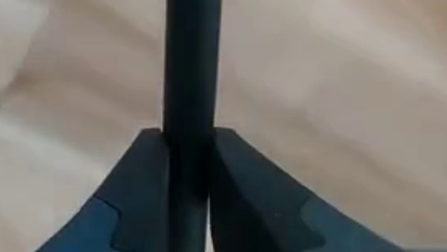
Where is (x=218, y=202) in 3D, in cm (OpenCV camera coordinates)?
(-0.1, 1.2, 8.9)

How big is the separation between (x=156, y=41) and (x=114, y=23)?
1.7 centimetres

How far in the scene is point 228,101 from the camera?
210 millimetres

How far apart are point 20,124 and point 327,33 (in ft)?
0.408

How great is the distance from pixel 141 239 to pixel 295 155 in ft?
0.539

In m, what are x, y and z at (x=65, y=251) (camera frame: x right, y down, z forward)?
(-0.018, 0.014, 0.060)

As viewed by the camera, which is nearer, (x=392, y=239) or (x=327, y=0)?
(x=327, y=0)

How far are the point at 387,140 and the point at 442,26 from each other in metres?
0.052

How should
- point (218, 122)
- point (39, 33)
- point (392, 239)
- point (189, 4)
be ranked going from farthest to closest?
point (392, 239) → point (218, 122) → point (39, 33) → point (189, 4)

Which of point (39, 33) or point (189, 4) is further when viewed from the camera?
point (39, 33)

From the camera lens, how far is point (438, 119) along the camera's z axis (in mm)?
241

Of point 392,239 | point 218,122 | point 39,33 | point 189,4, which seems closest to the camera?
point 189,4

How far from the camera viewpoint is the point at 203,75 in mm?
95

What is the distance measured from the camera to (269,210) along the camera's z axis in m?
0.074

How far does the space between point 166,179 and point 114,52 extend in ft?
0.382

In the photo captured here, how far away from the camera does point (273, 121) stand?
217 mm

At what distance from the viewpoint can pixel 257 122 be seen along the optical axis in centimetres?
21.5

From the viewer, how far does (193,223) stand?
10.2cm

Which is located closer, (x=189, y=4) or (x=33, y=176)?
(x=189, y=4)

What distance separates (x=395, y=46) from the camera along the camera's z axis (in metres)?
0.226

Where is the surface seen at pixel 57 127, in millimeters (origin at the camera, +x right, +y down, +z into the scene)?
(-62, 1, 191)

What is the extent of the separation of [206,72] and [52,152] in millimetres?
116

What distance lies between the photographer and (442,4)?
0.749ft
